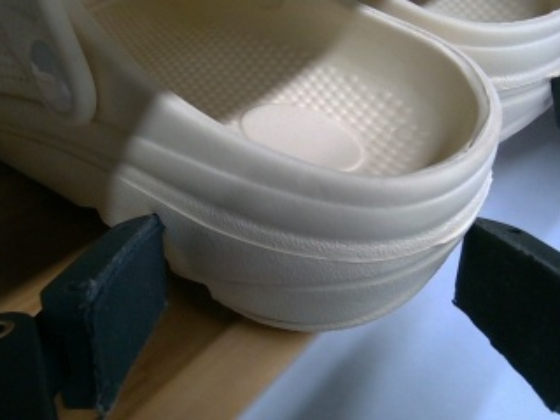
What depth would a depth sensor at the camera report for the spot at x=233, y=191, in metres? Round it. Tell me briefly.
Looks like 0.08 m.

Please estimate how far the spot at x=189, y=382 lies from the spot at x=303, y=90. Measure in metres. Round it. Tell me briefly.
I'd say 0.12 m.

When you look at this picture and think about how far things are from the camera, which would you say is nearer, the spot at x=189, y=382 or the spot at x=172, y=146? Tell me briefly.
Looks like the spot at x=172, y=146.

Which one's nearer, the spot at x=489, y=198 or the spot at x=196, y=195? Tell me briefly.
The nearer one is the spot at x=196, y=195.

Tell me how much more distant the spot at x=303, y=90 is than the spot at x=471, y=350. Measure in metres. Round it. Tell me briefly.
Around 0.03 m deeper.

